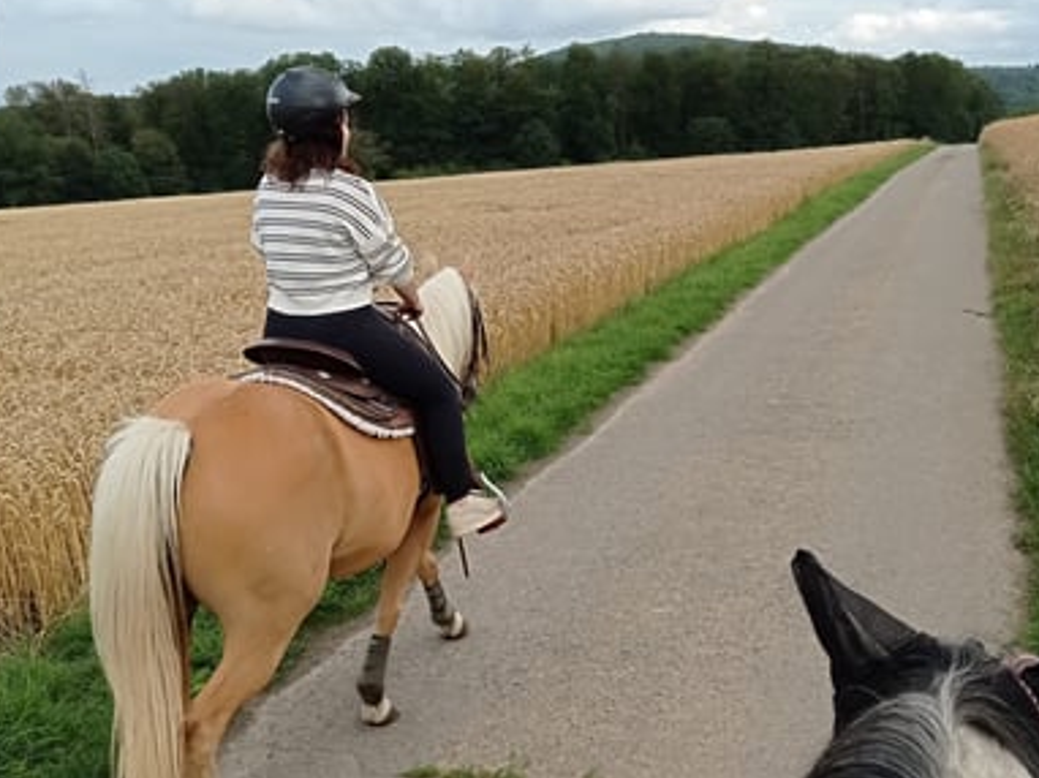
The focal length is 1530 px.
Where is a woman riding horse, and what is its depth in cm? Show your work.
Location: (344, 270)
Endpoints: (267, 91), (469, 531)
Apparent size = √((469 − 267)² + (531 − 91)²) = 484 px
True size ≈ 138.4 cm
Distance from the camera = focal length × true size ÷ apparent size = 1530 × 138.4 ÷ 484 = 437.5 cm
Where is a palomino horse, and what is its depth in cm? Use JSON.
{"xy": [248, 567], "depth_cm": 405.2}
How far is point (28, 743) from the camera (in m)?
4.39
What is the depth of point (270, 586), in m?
4.09
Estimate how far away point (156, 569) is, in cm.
392.0
